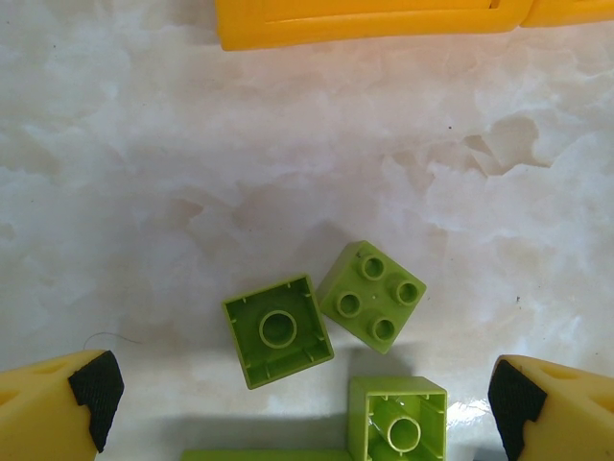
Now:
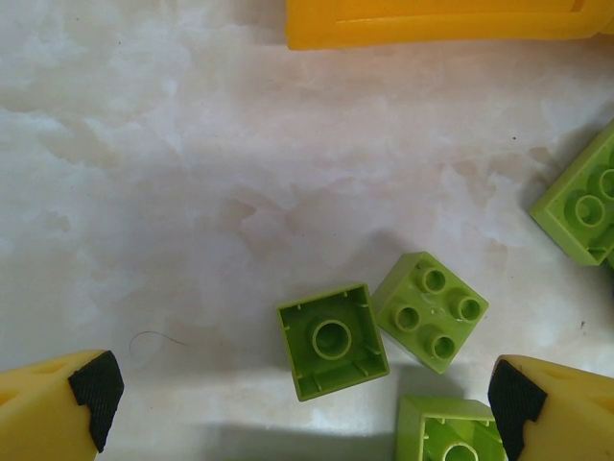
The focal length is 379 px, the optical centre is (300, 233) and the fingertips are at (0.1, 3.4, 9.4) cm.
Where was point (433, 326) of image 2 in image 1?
[373, 310]
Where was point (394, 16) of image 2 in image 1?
[323, 16]
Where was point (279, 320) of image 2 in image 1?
[226, 314]
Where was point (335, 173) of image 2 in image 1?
[279, 169]
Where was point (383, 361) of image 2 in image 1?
[327, 346]
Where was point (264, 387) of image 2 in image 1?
[218, 378]
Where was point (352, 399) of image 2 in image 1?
[305, 383]
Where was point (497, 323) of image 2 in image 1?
[440, 303]
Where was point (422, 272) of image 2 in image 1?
[362, 260]
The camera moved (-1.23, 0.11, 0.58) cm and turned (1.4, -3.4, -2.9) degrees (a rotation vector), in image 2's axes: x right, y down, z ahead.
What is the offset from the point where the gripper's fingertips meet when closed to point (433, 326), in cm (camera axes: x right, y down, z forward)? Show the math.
Match in image 1: (373, 310)
Lens distortion: small
With the camera's turn undone = (373, 310) rotated by (-1.4, 3.4, 2.9) degrees = (393, 325)
Shift in x = 393 - 433 = -40 px
Pixels from centre = 393 - 300 = 93 px
Depth = (focal length * move right - pixels from centre * move ahead) / shift = (379 * (-1.23) - 93 * 0.58) / (-40) = (-466.17 - 53.94) / (-40) = -520.11 / (-40) = 13.0 cm
Right of the camera = (x - centre x) * depth / focal length = (433 - 300) * 13.0 / 379 = 4.6 cm
Down from the camera = (y - centre y) * depth / focal length = (326 - 233) * 13.0 / 379 = 3.2 cm
From the fingertips = (right, down, depth) - fingertips = (4.6, 3.2, 13.0) - (0.1, 3.4, 9.4) = (4.5, -0.2, 3.6) cm
Is that point where the fingertips would close? no
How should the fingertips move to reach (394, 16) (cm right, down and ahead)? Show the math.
Match in image 1: (323, 16)
Lens distortion: small
With the camera's turn undone = (323, 16) rotated by (-1.4, 3.4, 2.9) degrees = (356, 29)
Shift in x = 356 - 394 = -38 px
Pixels from centre = 356 - 300 = 56 px
Depth = (focal length * move right - pixels from centre * move ahead) / shift = (379 * (-1.23) - 56 * 0.58) / (-38) = (-466.17 - 32.48) / (-38) = -498.65 / (-38) = 13.1 cm
Right of the camera = (x - centre x) * depth / focal length = (394 - 300) * 13.1 / 379 = 3.2 cm
Down from the camera = (y - centre y) * depth / focal length = (16 - 233) * 13.1 / 379 = -7.5 cm
From the fingertips = (right, down, depth) - fingertips = (3.2, -7.5, 13.1) - (0.1, 3.4, 9.4) = (3.1, -10.9, 3.7) cm
Is that point where the fingertips would close? no
